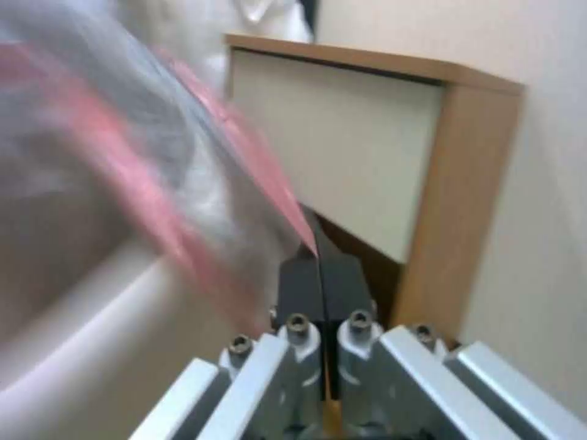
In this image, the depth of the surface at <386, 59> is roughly 304 millimetres.
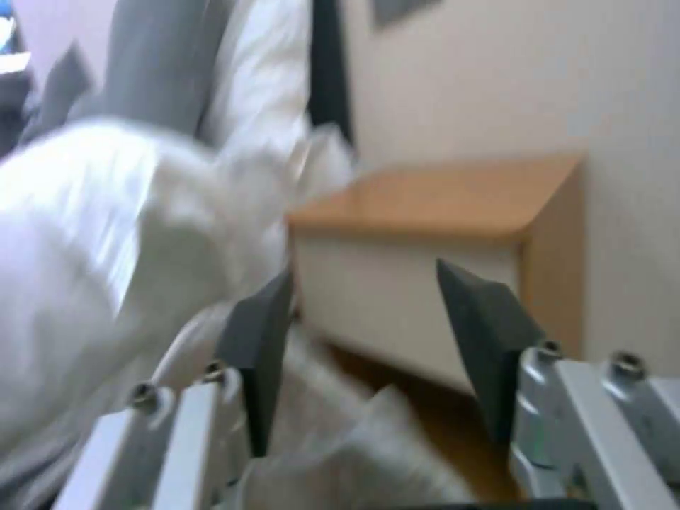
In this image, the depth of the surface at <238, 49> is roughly 728 millimetres.
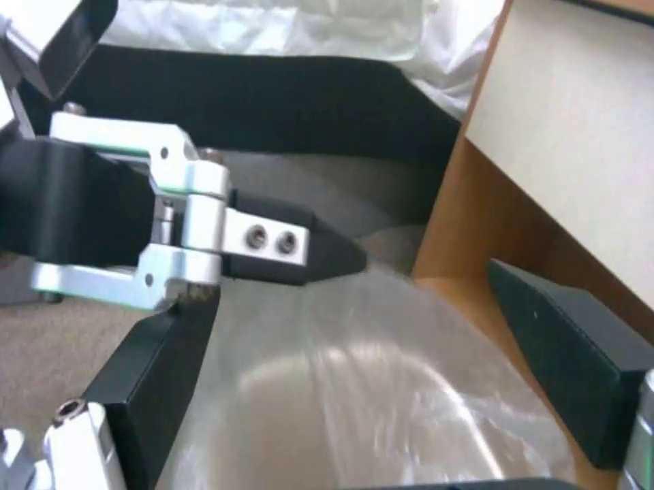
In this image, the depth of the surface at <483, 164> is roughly 518 millimetres.
